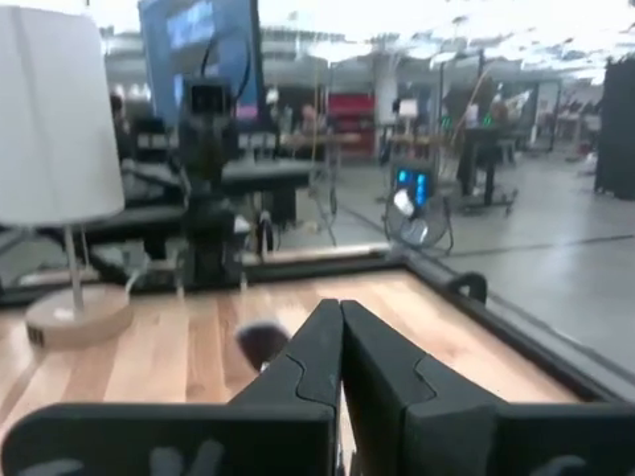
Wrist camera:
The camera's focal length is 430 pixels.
distance camera point <205, 220>
No need to be exact.
Answer:
70 centimetres
distance camera point <126, 128>
No need to be exact.
Answer:
52 centimetres
distance camera point <339, 218>
No need to be exact.
Answer:
426 centimetres
